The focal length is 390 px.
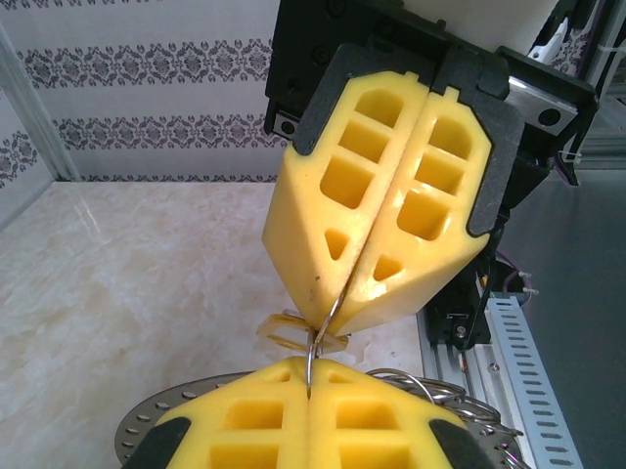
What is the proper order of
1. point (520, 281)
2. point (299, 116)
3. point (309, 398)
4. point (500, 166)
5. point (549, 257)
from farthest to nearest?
point (549, 257) > point (520, 281) > point (299, 116) > point (500, 166) > point (309, 398)

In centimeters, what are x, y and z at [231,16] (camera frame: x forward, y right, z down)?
(62.5, -12.3, -36.3)

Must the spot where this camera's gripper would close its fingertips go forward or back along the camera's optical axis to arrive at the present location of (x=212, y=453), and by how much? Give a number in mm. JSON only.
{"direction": "back", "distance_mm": 34}

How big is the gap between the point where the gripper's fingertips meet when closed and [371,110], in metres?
0.069

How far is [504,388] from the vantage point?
0.402 meters

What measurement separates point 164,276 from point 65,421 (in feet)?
0.714

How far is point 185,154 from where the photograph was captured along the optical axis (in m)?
0.808

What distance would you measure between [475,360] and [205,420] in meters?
0.434

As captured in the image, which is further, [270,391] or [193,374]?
[193,374]

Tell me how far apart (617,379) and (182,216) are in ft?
2.099

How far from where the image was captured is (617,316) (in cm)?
46.1

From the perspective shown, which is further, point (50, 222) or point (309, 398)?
point (50, 222)

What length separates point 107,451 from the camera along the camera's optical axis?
0.380 metres

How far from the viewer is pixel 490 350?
437 millimetres

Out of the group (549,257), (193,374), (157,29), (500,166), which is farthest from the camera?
(157,29)

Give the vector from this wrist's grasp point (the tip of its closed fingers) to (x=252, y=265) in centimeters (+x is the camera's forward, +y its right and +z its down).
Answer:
(47.8, -8.0, 0.7)

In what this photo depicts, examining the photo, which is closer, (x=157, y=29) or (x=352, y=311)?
(x=352, y=311)

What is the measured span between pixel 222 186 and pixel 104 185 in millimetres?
252

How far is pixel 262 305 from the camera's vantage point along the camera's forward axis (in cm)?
51.1

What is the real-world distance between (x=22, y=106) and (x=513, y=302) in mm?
931

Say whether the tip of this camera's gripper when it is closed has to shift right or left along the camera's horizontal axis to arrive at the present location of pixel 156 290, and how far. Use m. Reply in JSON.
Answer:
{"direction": "left", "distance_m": 0.212}

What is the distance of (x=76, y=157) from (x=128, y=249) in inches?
14.74

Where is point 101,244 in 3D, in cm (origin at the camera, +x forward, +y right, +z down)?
(63.0, -33.8, 1.2)

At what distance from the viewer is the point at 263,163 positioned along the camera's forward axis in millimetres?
799

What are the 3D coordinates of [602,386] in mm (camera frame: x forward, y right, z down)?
(397, 309, 155)

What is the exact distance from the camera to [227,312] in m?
0.506

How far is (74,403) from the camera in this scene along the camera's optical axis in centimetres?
42.1
